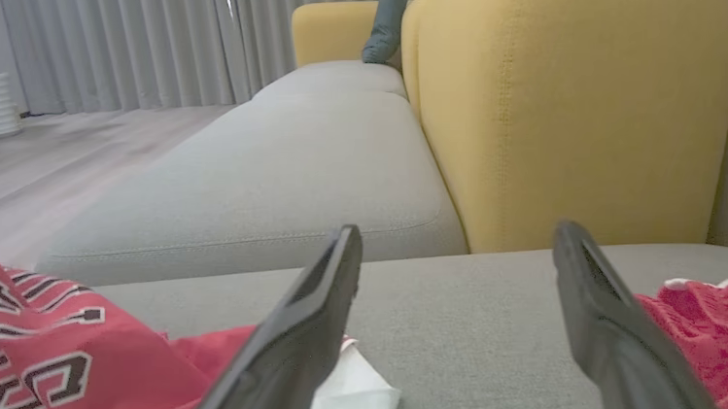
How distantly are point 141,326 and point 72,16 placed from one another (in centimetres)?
413.0

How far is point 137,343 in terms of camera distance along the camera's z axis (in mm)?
269

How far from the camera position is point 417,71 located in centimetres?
166.9

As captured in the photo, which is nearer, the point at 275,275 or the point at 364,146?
the point at 275,275

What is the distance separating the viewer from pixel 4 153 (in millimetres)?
2791

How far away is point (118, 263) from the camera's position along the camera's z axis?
640 millimetres

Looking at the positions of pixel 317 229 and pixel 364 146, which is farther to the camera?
pixel 364 146

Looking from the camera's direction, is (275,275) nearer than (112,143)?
Yes

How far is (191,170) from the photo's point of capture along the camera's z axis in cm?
83.0

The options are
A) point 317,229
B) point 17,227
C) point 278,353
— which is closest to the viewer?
point 278,353

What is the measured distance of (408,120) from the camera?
119.2 cm

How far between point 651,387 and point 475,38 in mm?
573

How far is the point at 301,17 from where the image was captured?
9.146 ft

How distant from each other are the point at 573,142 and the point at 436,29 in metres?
0.583

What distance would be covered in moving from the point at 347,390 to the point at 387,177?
0.498 m

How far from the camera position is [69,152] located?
107.40 inches

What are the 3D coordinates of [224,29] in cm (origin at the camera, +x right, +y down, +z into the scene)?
(-99.6, -127.1, 367.6)

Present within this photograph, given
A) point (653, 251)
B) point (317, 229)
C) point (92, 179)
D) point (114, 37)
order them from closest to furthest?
point (653, 251) → point (317, 229) → point (92, 179) → point (114, 37)

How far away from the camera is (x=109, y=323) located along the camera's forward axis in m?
0.273

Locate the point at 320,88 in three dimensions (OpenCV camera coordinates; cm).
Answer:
(-14.4, -39.5, 168.1)

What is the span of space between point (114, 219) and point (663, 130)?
703 mm

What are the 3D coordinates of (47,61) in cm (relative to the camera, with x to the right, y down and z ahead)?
(-223.9, -102.5, 379.4)

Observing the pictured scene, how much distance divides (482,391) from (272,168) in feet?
1.914
